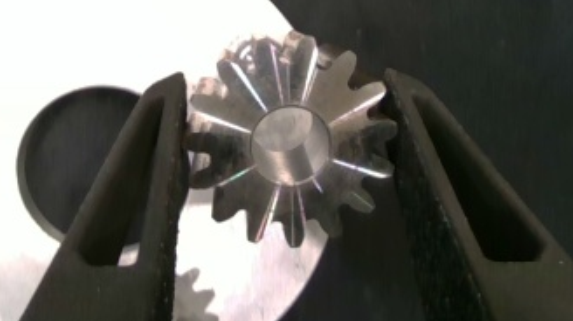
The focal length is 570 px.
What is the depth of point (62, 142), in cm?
17.0
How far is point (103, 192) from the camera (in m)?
0.087
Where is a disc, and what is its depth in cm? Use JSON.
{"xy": [95, 6], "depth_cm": 15.9}
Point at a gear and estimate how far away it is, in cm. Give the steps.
Position in the image: (285, 136)
Endpoints: (283, 231), (300, 33)
Apparent size = sqrt((300 - 283)**2 + (231 - 33)**2) = 199 px
Real size ~ 3.9 cm
Depth = focal length * real size / apparent size = 570 * 3.9 / 199 = 11.2 cm
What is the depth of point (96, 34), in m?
0.161
